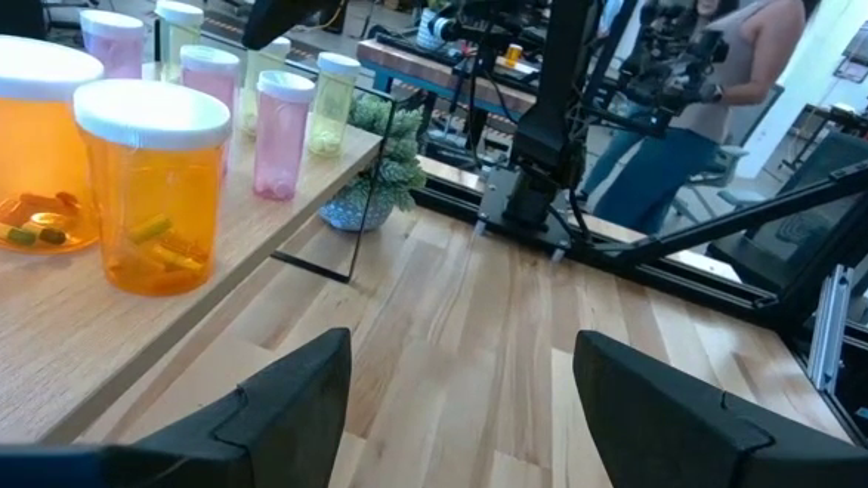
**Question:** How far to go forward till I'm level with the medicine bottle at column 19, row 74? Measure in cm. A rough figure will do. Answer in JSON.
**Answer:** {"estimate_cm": 6}

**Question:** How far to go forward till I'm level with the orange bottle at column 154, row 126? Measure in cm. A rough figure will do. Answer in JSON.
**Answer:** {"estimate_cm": 5}

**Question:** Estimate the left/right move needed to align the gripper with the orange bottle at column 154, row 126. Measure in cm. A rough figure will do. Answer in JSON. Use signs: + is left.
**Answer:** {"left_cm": 9}

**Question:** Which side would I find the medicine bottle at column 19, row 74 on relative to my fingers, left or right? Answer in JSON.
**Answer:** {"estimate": "left"}

